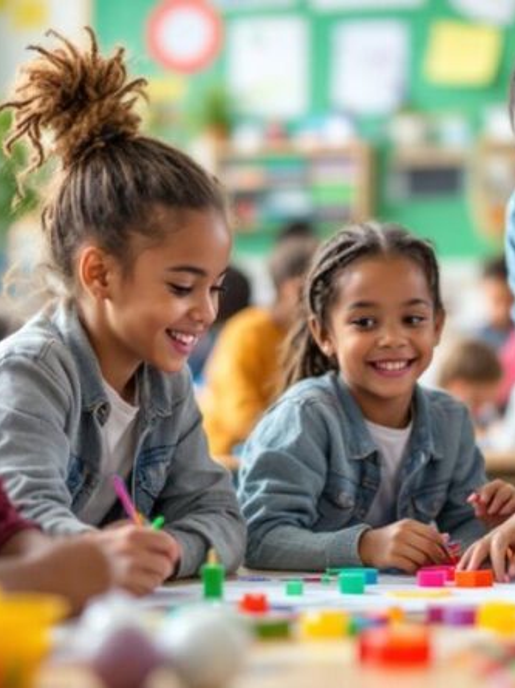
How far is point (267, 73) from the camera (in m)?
6.945
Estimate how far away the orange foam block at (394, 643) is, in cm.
169.7
